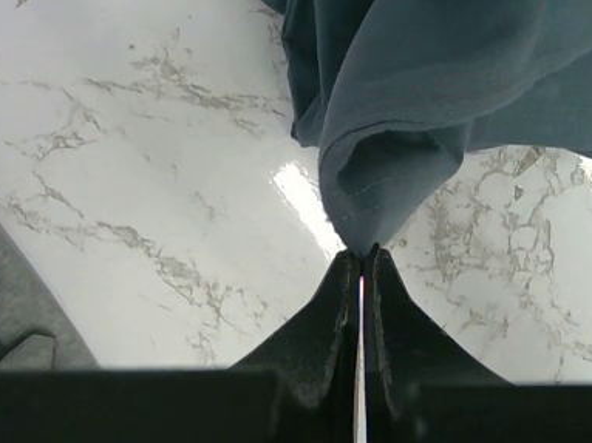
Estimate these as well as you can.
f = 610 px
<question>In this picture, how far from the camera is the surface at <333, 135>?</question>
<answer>about 18.4 centimetres</answer>
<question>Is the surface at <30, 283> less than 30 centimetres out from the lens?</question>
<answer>nope</answer>
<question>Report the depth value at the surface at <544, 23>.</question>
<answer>about 23.7 centimetres</answer>
